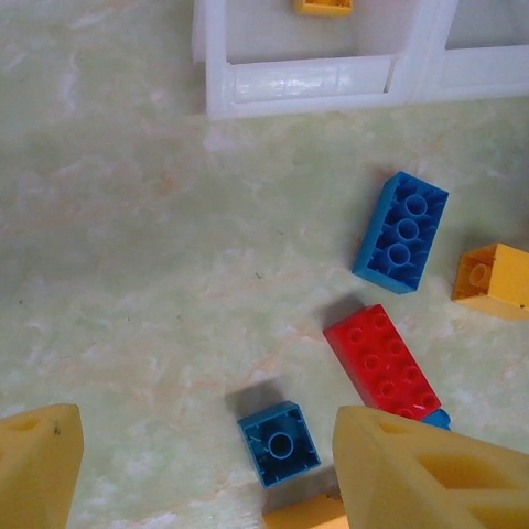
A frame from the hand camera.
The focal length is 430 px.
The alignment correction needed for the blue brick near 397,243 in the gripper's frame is 106 millimetres to the right and 36 millimetres down.
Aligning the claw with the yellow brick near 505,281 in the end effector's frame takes 163 millimetres to the right and 51 millimetres down.
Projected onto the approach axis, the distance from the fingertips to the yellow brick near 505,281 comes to 136 millimetres.
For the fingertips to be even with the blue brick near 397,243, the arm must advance 153 millimetres.
